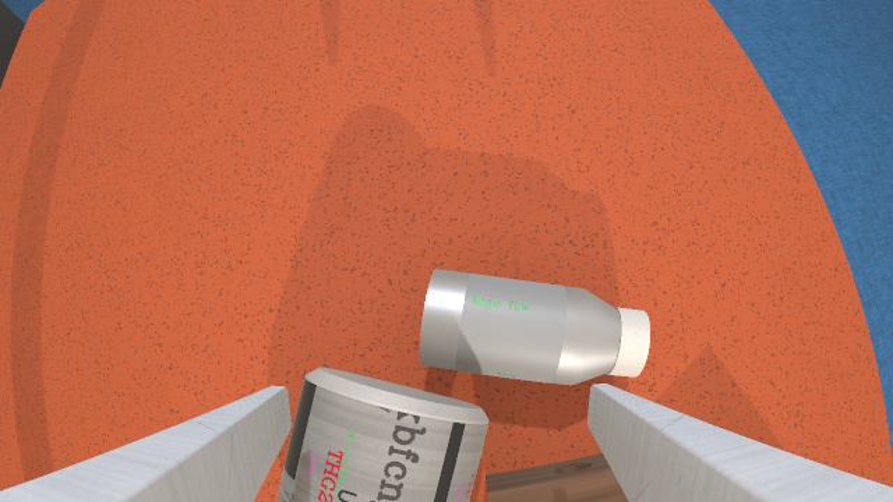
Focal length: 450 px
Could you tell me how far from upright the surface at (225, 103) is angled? 90°
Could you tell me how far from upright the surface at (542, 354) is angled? 59°
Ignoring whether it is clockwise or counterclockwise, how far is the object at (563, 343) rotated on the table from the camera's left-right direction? 9°
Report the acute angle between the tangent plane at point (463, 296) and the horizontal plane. 22°
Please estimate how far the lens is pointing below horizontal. 73°
